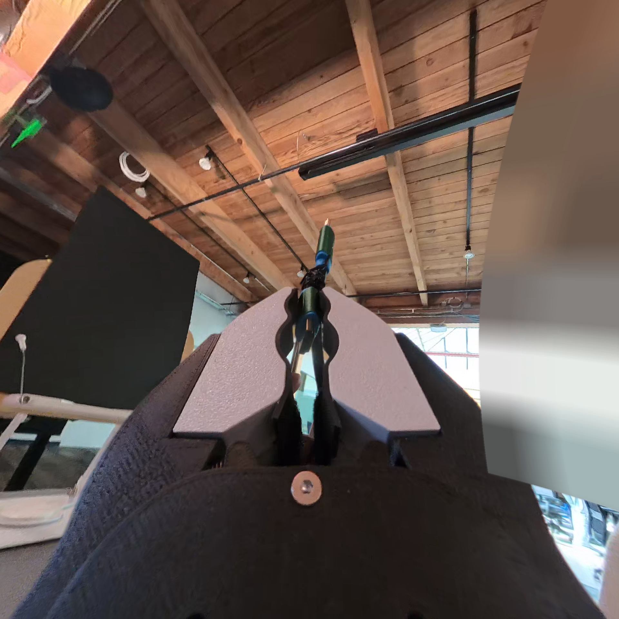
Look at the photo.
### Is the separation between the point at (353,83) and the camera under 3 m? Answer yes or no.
Yes

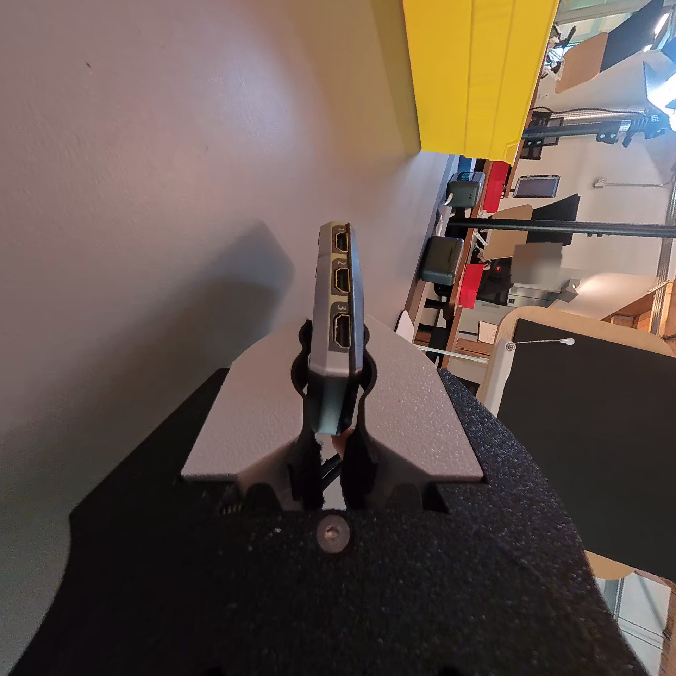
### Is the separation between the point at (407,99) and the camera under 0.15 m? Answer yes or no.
No

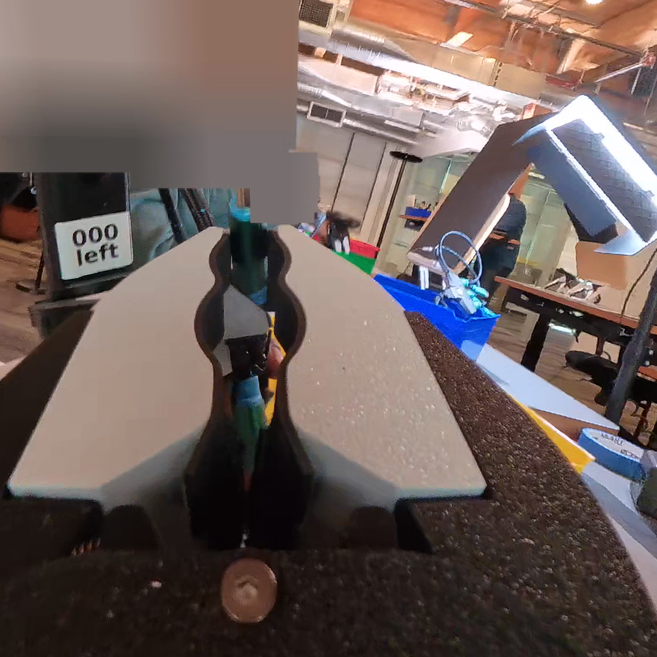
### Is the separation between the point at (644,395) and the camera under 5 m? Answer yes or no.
Yes

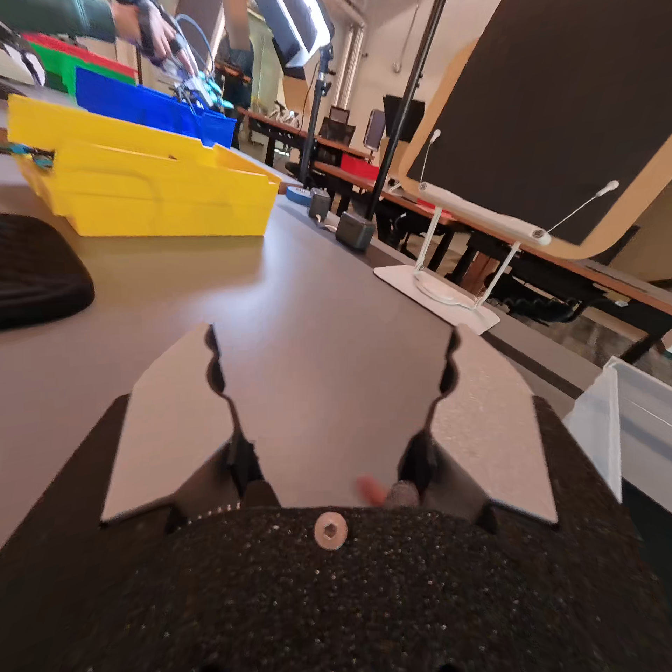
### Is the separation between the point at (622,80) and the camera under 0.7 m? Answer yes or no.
Yes

